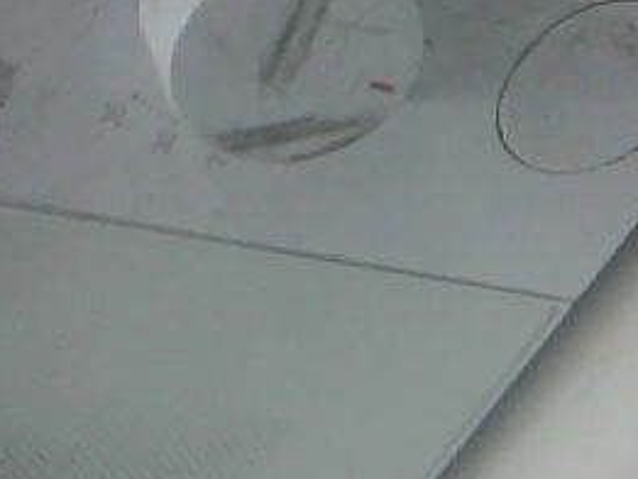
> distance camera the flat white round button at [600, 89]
Maybe 20.5 cm.
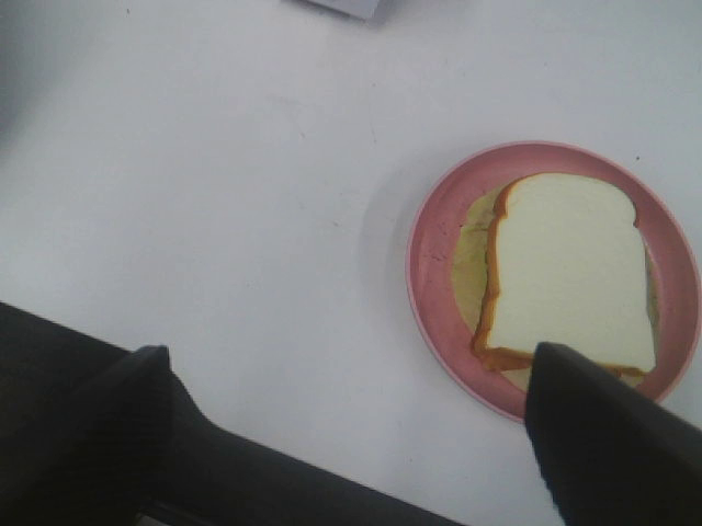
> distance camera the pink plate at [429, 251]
Maybe 41.3 cm.
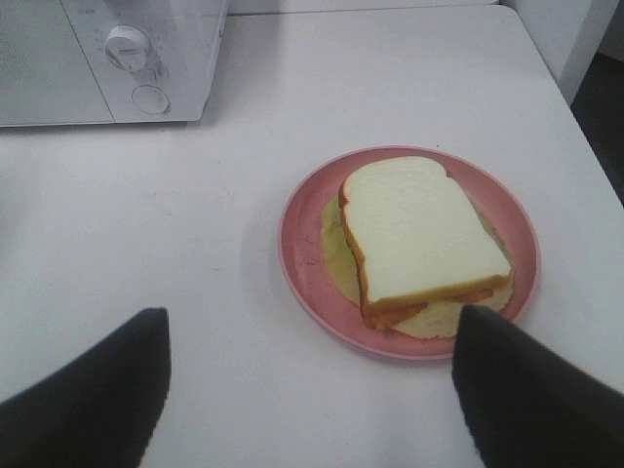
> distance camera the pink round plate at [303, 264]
Maybe 41.2 cm.
